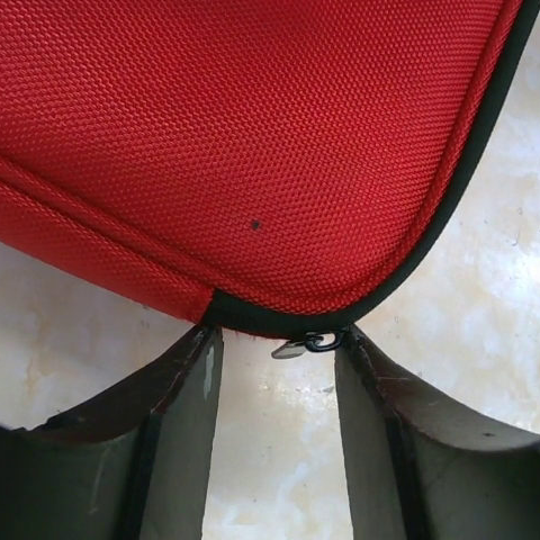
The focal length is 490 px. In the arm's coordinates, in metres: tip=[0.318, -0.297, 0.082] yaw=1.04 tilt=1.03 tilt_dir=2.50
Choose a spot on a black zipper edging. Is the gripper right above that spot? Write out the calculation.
Black zipper edging: pixel (232, 314)
Spot straight below the gripper: (274, 333)
Error right in the image ≈ -0.016 m
Error up in the image ≈ 0.005 m
Image right, in the arm's axes = (cos(yaw), sin(yaw)) = (cos(1.04), sin(1.04)) = (0.506, 0.862)
Image up, in the arm's axes = (-sin(yaw), cos(yaw)) = (-0.862, 0.506)
Move = error right * image right + error up * image up = -0.016 * (0.506, 0.862) + 0.005 * (-0.862, 0.506) = (-0.012, -0.011) m
Goal = tip + move = (0.318, -0.297) + (-0.012, -0.011) = (0.306, -0.308) m
Length of the move = sqrt((-0.012)^2 + (-0.011)^2) = 0.016 m
Lined up (within 0.02 m)? 0.016 < 0.02, so yes
